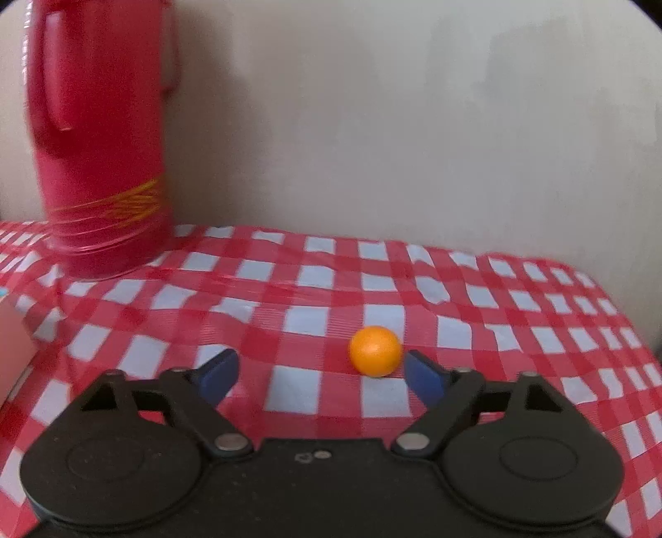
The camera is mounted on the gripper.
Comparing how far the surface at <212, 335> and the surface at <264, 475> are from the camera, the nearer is the surface at <264, 475>.
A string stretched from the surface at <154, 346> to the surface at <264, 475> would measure 178 mm.
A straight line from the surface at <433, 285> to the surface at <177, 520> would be 275 mm long.
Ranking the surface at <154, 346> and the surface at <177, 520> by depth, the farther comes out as the surface at <154, 346>.
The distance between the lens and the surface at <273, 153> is 317 mm.
